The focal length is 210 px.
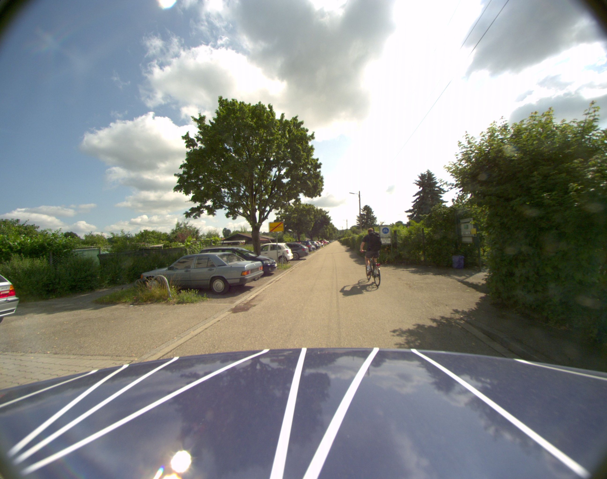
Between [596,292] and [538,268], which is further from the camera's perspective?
[538,268]

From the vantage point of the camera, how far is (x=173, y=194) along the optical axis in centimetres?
1130

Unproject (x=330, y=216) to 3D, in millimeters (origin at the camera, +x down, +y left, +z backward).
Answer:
(-4736, -4902, -40276)

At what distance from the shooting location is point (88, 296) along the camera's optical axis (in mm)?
7968

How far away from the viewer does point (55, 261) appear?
8159 millimetres

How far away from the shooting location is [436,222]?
9527mm

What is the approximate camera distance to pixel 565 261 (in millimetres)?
2994

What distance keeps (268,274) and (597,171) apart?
31.3 feet

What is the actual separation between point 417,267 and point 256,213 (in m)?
9.63

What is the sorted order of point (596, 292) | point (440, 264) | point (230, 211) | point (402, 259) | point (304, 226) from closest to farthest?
1. point (596, 292)
2. point (440, 264)
3. point (402, 259)
4. point (230, 211)
5. point (304, 226)

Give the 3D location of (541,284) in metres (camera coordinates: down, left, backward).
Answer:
(0.66, -3.72, -3.36)

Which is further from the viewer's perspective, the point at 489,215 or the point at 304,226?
the point at 304,226

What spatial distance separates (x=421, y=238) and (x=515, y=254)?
6871mm

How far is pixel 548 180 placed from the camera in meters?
2.98

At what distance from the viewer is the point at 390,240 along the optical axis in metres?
12.4

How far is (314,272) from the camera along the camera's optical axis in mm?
11346

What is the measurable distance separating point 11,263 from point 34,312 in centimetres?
301

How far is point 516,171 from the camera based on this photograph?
3364 millimetres

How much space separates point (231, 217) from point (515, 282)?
15654mm

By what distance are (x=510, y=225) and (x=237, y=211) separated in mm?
13179

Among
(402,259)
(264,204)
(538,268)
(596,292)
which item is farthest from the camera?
(264,204)

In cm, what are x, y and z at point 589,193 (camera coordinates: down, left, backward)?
(-55, -321, -240)

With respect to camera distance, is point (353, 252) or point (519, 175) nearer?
point (519, 175)
